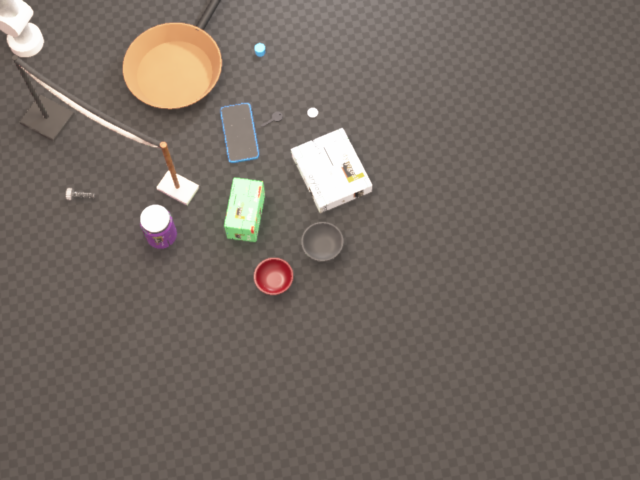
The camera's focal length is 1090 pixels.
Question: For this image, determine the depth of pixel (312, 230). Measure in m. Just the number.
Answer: 2.50

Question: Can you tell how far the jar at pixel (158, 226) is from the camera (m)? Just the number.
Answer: 2.42

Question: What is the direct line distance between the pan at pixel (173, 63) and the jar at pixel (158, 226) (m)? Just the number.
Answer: 0.49

